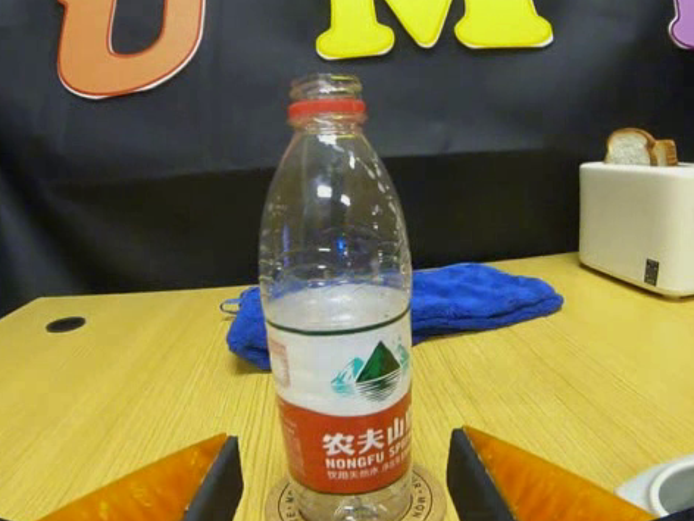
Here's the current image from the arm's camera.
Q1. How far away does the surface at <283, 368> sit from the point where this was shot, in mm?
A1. ~166 millimeters.

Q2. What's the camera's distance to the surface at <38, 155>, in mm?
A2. ~596 millimeters.

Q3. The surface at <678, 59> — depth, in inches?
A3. ~20.0 inches.

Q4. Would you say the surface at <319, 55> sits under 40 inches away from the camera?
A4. Yes.

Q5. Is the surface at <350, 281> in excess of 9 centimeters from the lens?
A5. Yes.

